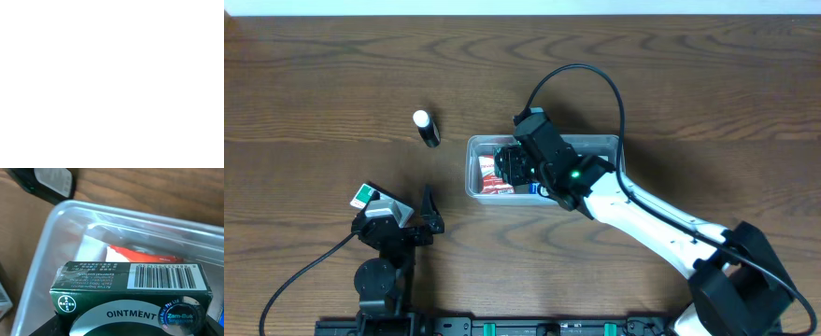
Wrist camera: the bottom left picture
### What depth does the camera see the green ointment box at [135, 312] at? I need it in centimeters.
It's roughly 7.4 centimeters from the lens.

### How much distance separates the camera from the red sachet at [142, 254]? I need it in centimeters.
The red sachet at [142, 254] sits about 18.5 centimeters away.

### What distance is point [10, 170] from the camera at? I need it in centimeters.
The depth is 21.1 centimeters.

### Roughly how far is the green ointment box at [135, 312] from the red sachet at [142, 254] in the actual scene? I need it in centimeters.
It's about 11.4 centimeters.

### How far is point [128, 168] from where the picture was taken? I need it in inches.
9.6 inches or so.

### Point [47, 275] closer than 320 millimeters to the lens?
yep

